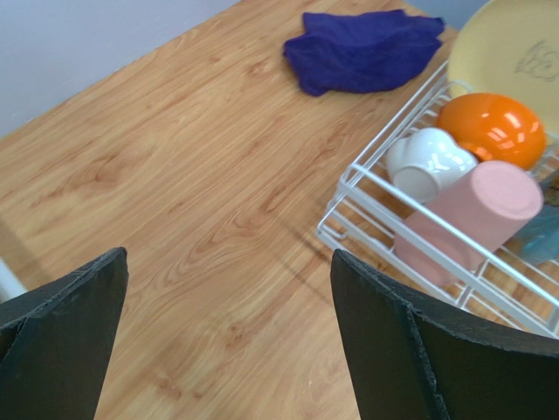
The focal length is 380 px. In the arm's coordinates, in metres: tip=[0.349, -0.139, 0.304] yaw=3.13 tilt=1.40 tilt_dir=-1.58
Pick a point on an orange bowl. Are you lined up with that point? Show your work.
Orange bowl: pixel (493, 126)
Spot straight below the gripper: (226, 368)
Offset right in the picture: about 0.272 m
Offset up in the picture: about 0.215 m
Picture right, in the arm's axes = (cos(yaw), sin(yaw)) = (cos(3.13), sin(3.13)) = (-1.000, 0.012)
Picture up, in the arm's axes = (-sin(yaw), cos(yaw)) = (-0.012, -1.000)
Move = offset right * picture right + offset up * picture up = 0.272 * (-1.000, 0.012) + 0.215 * (-0.012, -1.000) = (-0.275, -0.212) m
Goal = tip + move = (0.349, -0.139) + (-0.275, -0.212) = (0.074, -0.351) m
Distance to move = sqrt((-0.275)^2 + (-0.212)^2) = 0.347 m
Lined up (within 0.02 m)? 0.347 >= 0.02, so no
